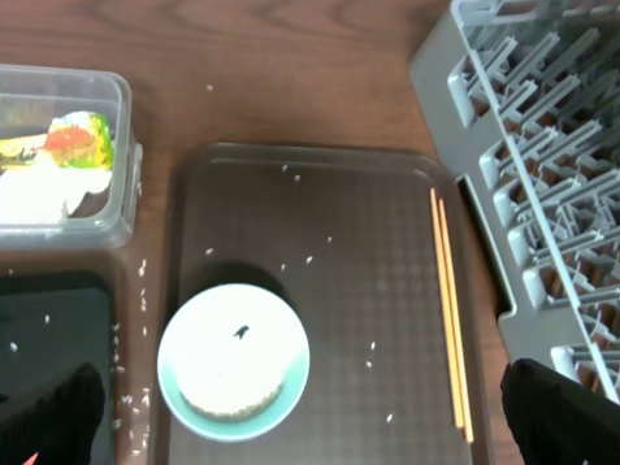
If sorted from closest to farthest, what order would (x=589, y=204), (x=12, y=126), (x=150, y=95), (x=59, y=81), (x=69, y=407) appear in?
(x=69, y=407) < (x=59, y=81) < (x=12, y=126) < (x=150, y=95) < (x=589, y=204)

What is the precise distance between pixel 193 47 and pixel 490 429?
0.505 m

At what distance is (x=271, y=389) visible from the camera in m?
0.368

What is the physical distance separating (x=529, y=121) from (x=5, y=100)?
535 millimetres

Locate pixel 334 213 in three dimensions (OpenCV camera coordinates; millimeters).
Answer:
(25, -19, 438)

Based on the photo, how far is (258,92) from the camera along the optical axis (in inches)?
18.49

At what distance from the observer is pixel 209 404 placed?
0.349 meters

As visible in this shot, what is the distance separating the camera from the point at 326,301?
0.409m

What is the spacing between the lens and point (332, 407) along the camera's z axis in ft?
1.251

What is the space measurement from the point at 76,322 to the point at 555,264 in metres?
0.414

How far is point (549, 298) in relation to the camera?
375mm

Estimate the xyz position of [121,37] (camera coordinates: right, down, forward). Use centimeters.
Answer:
(-20.9, -21.7, 46.3)

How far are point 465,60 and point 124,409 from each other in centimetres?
45.3

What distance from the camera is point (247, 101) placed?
464mm

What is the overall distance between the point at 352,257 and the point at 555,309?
0.604 ft

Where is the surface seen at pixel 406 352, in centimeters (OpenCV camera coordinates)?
(9.2, 11.6, 40.7)

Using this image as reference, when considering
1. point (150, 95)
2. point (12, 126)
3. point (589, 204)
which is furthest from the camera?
point (589, 204)

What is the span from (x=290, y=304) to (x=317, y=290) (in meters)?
0.030

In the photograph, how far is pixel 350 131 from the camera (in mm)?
475

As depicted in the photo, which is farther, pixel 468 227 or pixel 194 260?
pixel 468 227

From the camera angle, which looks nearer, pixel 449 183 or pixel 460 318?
pixel 460 318

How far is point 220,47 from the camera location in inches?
18.85

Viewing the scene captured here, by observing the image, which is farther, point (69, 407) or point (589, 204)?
point (589, 204)
